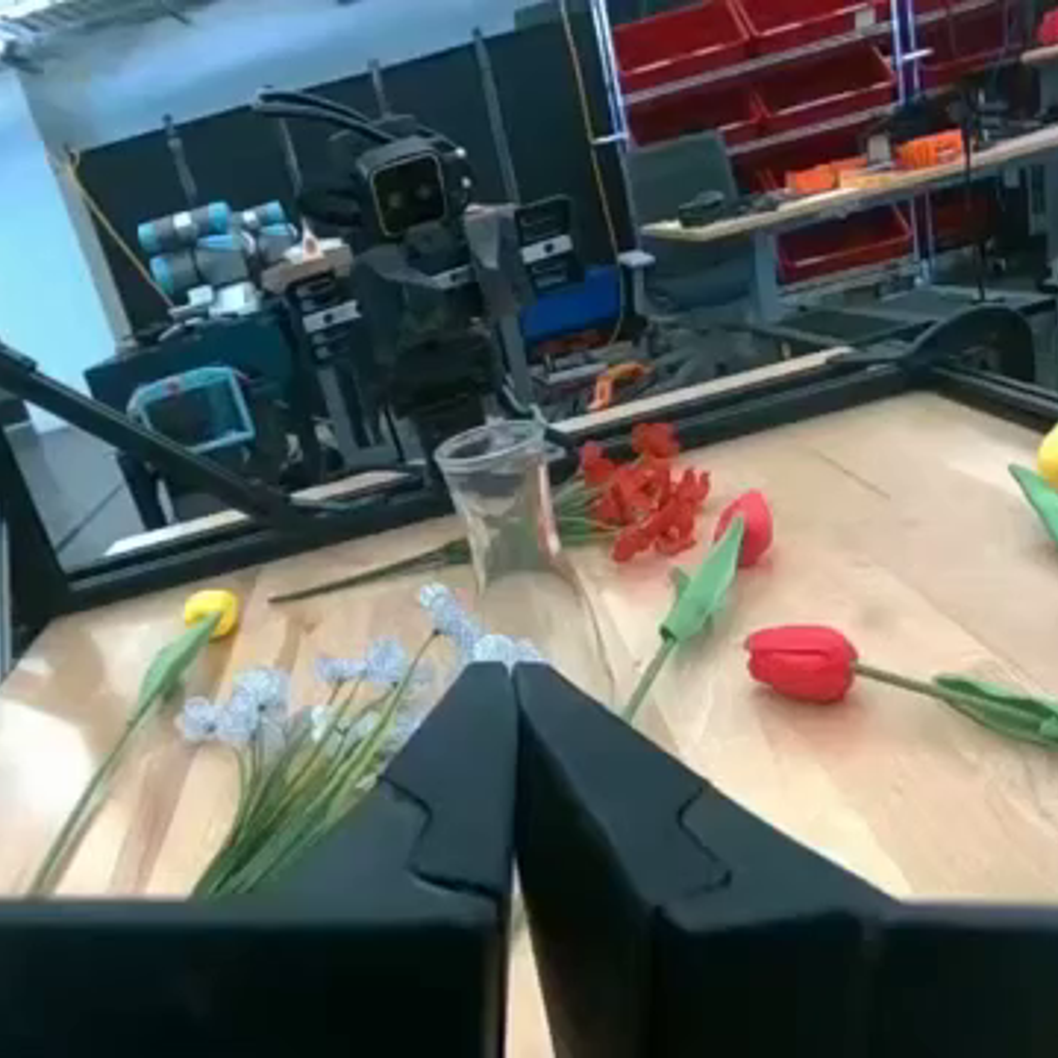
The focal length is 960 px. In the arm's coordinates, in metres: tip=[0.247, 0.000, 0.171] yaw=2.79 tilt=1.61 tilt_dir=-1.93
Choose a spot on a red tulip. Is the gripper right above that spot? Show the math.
Red tulip: pixel (803, 656)
Spot straight below the gripper: below the picture
Error right in the picture ≈ 0.107 m
Error up in the picture ≈ 0.265 m
Picture right, in the arm's axes = (cos(yaw), sin(yaw)) = (cos(2.79), sin(2.79)) = (-0.939, 0.344)
Picture up, in the arm's axes = (-sin(yaw), cos(yaw)) = (-0.344, -0.939)
Move = error right * picture right + error up * picture up = 0.107 * (-0.939, 0.344) + 0.265 * (-0.344, -0.939) = (-0.192, -0.212) m
Goal = tip + move = (0.247, 0.000) + (-0.192, -0.212) = (0.055, -0.212) m
Length of the move = sqrt((-0.192)^2 + (-0.212)^2) = 0.286 m
Lined up (within 0.02 m)? 0.286 >= 0.02, so no
